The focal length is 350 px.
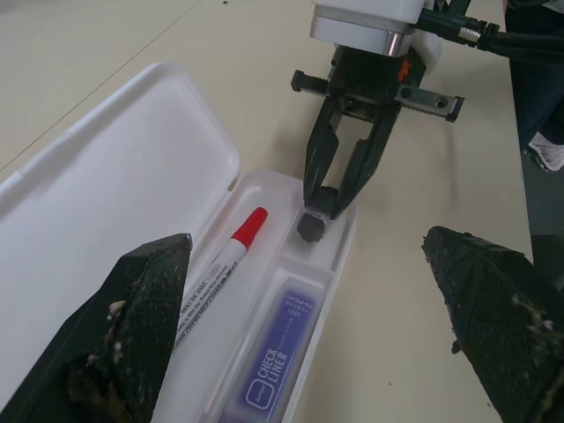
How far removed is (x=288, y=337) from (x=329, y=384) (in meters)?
0.033

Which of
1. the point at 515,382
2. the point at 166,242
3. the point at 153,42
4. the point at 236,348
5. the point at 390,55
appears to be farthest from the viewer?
the point at 153,42

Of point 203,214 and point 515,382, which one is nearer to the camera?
point 515,382

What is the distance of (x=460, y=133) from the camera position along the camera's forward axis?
312 millimetres

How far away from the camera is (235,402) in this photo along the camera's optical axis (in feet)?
0.598

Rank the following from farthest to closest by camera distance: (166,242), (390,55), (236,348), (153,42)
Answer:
(153,42) → (236,348) → (390,55) → (166,242)

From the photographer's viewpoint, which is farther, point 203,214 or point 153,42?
point 153,42

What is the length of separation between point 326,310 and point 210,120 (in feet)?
0.489

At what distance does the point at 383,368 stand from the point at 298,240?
9.5cm

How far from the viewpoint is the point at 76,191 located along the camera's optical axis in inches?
6.90

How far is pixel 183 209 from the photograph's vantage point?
231mm

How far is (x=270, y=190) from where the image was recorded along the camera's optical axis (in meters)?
0.266

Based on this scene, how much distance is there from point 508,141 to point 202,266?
0.280 metres

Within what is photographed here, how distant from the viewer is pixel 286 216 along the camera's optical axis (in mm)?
252

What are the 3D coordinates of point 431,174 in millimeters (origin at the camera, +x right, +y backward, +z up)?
(117, -280, 30)

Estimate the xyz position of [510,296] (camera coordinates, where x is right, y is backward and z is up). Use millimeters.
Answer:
(43, -66, -16)

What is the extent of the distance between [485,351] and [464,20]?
0.147m

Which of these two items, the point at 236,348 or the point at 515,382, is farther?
the point at 236,348

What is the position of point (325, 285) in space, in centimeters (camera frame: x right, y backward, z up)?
(2.6, -22.2, -4.6)

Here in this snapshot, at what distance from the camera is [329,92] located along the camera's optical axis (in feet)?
0.679

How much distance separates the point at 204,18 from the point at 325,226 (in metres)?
0.366

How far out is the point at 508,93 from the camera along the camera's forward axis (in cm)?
34.8

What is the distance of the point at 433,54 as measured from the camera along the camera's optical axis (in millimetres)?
198
